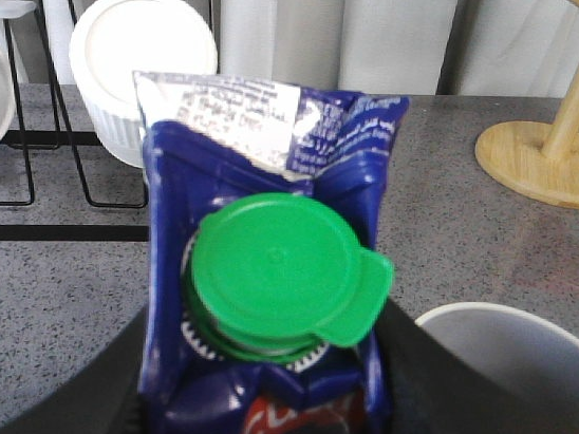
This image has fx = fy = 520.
Query: When you look at this photo, can you tell me which of the two, the spot at pixel x=135, y=275 or the spot at pixel x=443, y=76, is positioned farther away from the camera that took it? Tell me briefly.
Result: The spot at pixel x=443, y=76, by depth.
Query: Pick the farther one: the spot at pixel x=448, y=8 or the spot at pixel x=156, y=413. Answer in a sentence.
Result: It would be the spot at pixel x=448, y=8.
Query: What depth would a depth sensor at the camera report for the spot at pixel x=461, y=89, in centimeters? Tell me briefly.
Result: 57.5 cm.
Query: What is the depth separation between the spot at pixel x=467, y=414 and the spot at pixel x=412, y=127, the farther of the two, in centimeters? Answer in a sentence.
Result: The spot at pixel x=412, y=127 sits 46.7 cm further back.
Query: Estimate how far the spot at pixel x=135, y=275 lies from the spot at pixel x=467, y=414 in the physical scene. Give it in centimeters. Answer in a sentence.
Result: I get 30.6 cm.
Query: How far is the spot at pixel x=443, y=76 from the spot at pixel x=156, y=413, in centimeters? Tell me briefly.
Result: 55.3 cm
